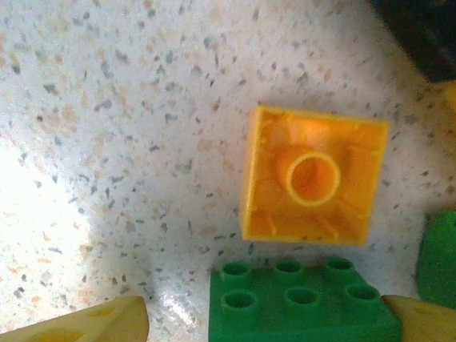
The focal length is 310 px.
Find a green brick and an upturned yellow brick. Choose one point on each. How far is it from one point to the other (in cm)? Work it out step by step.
Green brick: pixel (304, 333), depth ~ 7.4 cm
Upturned yellow brick: pixel (314, 176), depth ~ 8.2 cm
Gap across the image ~ 3.8 cm
Depth gap = 8.2 - 7.4 = 0.8 cm
Distance = sqrt(gap across the image**2 + depth gap**2) = sqrt(3.8**2 + 0.8**2) = 3.9 cm
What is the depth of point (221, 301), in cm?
7.8
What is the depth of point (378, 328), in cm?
7.6
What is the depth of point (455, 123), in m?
0.100
